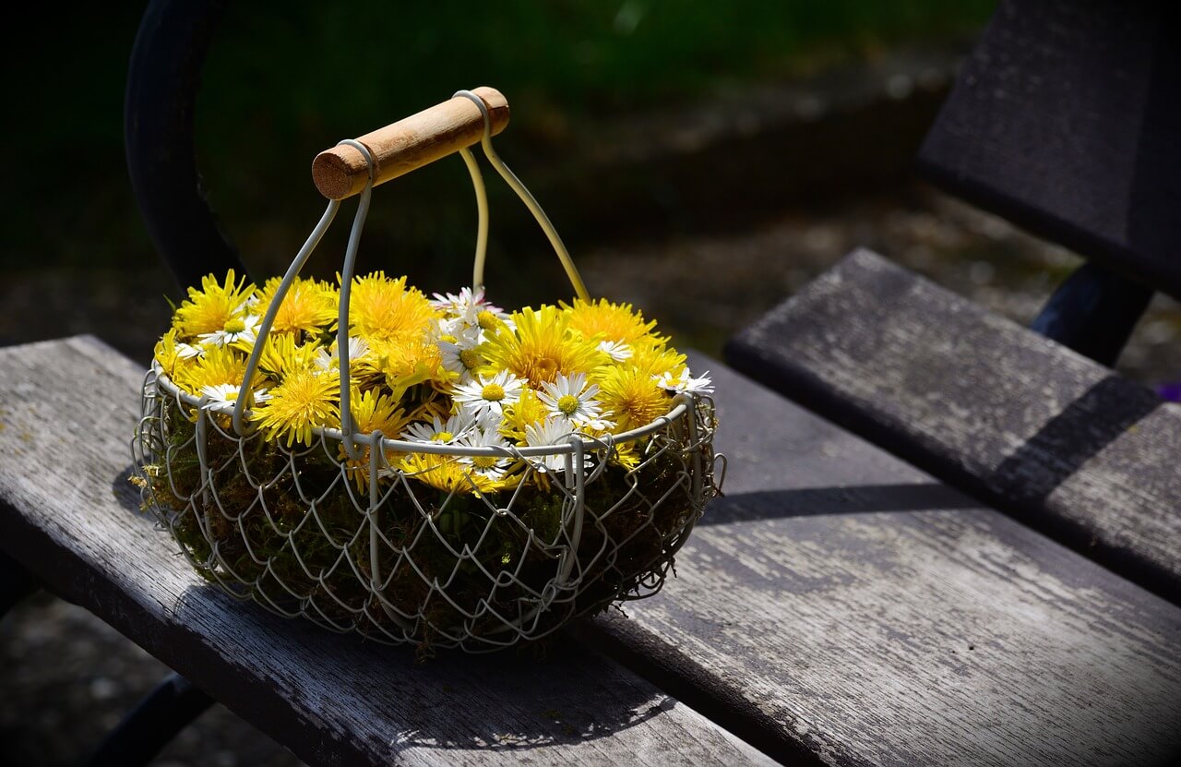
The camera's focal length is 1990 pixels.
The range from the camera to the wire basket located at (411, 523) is 29.3 inches.
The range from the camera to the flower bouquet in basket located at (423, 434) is 29.5 inches.
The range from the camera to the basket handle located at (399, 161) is 29.1 inches.
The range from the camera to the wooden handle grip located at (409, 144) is 29.3 inches.
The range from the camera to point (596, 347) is 30.9 inches.
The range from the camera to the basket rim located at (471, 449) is 28.4 inches.
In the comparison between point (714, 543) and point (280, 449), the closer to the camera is point (280, 449).
